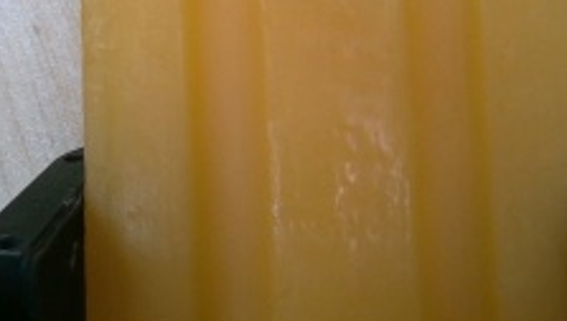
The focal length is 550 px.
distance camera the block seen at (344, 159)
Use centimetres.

about 7.5 cm

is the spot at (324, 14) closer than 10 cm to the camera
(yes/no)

yes

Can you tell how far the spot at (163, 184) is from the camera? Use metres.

about 0.067 m

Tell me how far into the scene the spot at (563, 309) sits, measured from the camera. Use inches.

about 2.7 in

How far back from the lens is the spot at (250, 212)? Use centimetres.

about 6.6 cm

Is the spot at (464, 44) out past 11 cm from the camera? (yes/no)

no

